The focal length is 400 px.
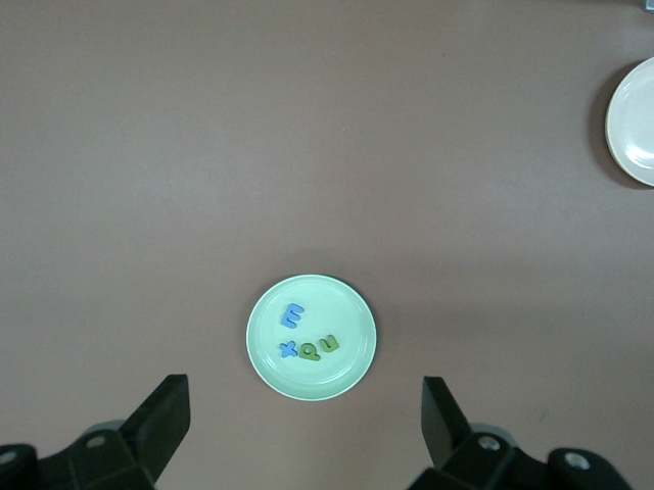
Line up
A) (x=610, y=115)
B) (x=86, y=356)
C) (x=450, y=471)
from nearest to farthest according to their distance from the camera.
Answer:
(x=450, y=471) → (x=610, y=115) → (x=86, y=356)

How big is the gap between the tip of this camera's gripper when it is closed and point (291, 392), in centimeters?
48.9

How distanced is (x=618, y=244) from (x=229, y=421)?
68.8 centimetres

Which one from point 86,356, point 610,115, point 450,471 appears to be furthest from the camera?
point 86,356

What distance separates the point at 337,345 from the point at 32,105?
1.956ft

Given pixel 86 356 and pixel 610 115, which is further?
pixel 86 356

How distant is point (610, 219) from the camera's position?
0.622 m

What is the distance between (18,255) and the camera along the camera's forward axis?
2.025 ft

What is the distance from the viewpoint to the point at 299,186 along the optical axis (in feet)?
2.010

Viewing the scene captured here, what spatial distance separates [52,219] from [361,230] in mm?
482

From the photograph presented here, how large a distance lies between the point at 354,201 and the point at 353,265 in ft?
0.330

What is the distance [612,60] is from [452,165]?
291mm

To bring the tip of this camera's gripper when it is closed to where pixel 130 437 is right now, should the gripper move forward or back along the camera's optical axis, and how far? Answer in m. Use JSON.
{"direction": "back", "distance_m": 0.050}

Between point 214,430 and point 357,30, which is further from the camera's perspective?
point 214,430

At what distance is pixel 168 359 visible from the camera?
24.98 inches

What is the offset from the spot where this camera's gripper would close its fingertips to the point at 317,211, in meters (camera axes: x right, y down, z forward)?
(-0.010, -0.121, 0.452)

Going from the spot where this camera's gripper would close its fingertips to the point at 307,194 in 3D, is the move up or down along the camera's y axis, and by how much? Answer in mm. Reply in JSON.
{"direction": "up", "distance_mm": 147}

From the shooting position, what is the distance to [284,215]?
2.022ft

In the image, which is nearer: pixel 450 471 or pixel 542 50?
pixel 450 471

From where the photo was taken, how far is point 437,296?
2.064ft

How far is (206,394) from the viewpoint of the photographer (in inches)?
25.18

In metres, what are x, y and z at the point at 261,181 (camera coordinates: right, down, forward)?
(-0.107, -0.105, 0.611)

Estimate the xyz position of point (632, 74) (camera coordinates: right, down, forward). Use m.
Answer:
(0.446, -0.259, 0.581)

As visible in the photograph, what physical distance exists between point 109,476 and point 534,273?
65.9 centimetres

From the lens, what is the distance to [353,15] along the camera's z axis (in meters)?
0.592

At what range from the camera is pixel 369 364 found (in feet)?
1.998

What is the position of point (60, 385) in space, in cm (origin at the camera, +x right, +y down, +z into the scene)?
(-43.6, 22.0, 63.6)
